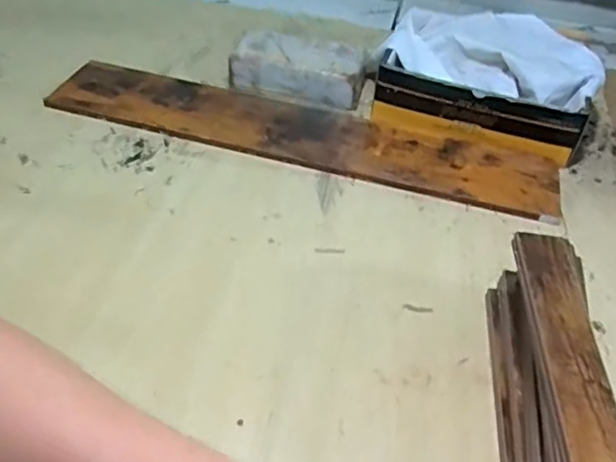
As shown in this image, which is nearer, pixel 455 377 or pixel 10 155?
pixel 455 377

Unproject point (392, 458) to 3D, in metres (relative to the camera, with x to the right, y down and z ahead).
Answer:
(0.076, 0.205, 0.541)

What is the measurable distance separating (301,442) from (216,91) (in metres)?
0.584

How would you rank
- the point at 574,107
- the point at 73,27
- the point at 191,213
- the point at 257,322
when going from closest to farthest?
the point at 257,322
the point at 191,213
the point at 574,107
the point at 73,27

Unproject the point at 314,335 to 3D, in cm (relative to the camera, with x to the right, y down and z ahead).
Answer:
(0.7, 11.1, 63.7)

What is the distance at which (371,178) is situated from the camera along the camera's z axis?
83.5 cm

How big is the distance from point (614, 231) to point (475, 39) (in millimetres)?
346

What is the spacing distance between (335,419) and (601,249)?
42.6 cm

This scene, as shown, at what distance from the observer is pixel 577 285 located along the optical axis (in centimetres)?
52.5

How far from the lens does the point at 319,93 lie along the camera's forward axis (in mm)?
933

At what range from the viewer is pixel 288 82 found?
3.022ft

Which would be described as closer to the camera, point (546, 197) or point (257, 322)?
point (257, 322)

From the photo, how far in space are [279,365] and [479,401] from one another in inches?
7.88

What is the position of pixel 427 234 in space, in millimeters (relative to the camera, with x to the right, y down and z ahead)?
(150, 5, 754)

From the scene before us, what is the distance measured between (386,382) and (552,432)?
0.612ft

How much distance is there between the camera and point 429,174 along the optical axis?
0.833m

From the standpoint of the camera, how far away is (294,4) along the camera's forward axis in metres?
1.258

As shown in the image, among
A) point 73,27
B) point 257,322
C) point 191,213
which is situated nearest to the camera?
point 257,322

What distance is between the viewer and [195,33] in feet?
3.365

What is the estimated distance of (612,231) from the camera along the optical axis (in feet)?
2.602

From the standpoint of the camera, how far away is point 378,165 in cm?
84.7

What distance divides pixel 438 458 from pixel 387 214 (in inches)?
12.95

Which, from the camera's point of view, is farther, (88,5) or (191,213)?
(88,5)
